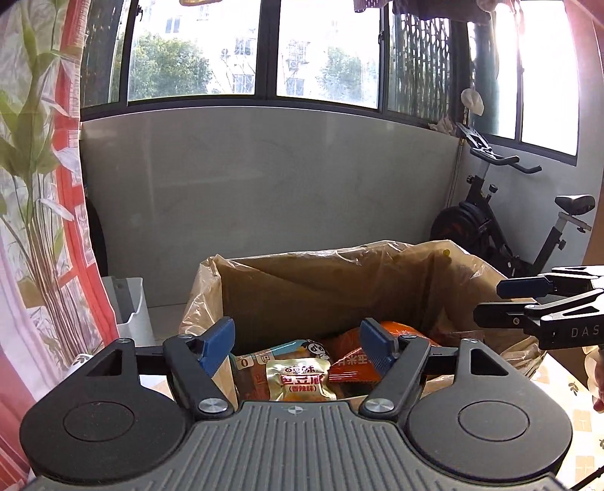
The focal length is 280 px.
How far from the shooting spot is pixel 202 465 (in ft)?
0.13

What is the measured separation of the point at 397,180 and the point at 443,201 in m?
0.49

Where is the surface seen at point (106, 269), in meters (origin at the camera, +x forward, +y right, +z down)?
(1.076, -0.858, 0.065)

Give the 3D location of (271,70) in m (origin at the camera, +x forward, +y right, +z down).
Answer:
(1.251, -0.124, -0.973)

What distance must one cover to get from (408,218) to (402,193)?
0.621 feet

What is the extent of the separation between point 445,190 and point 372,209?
65.9 centimetres

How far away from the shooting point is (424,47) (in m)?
1.51

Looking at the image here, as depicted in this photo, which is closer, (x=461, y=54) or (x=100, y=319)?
(x=100, y=319)

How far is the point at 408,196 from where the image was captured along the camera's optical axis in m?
1.68

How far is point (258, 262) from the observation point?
293 mm

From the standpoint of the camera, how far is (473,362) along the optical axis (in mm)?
79

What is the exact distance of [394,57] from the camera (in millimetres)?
1447

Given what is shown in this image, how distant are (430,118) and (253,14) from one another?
137.6cm

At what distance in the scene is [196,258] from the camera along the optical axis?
1369mm

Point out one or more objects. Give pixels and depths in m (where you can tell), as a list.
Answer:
- white bin (128, 306)
- gold snack packet (300, 382): 0.219 m
- panda-print packet (302, 349): 0.261 m
- cardboard box (321, 264): 0.307 m
- exercise bike (491, 227): 1.316 m
- printed curtain (38, 227)

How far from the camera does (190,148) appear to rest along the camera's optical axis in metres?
1.15

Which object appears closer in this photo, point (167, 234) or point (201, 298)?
point (201, 298)

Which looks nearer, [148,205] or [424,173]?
[148,205]
